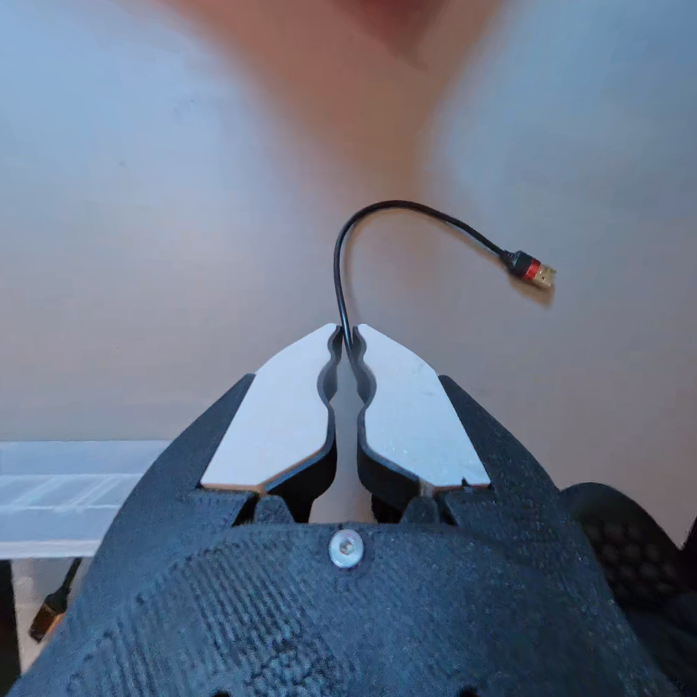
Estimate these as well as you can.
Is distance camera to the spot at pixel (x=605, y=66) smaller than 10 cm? nope
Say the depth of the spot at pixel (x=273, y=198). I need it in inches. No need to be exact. 7 in
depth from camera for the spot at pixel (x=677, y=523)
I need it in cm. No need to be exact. 22 cm
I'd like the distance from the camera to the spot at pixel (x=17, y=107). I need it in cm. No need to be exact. 16 cm
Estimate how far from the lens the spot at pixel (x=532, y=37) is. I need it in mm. 173 mm
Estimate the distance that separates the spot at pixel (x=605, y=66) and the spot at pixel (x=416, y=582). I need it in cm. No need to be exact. 29 cm
